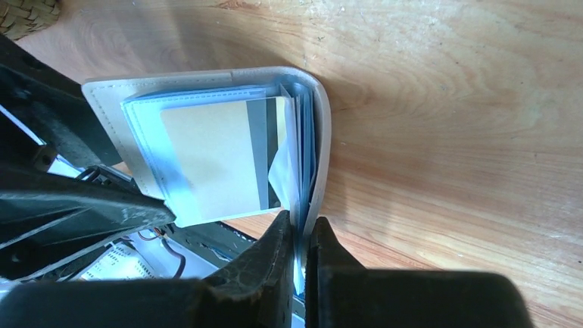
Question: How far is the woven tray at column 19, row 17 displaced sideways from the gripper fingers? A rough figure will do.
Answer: 19 centimetres to the left.

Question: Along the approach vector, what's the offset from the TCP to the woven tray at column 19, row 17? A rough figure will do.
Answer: 13 centimetres.

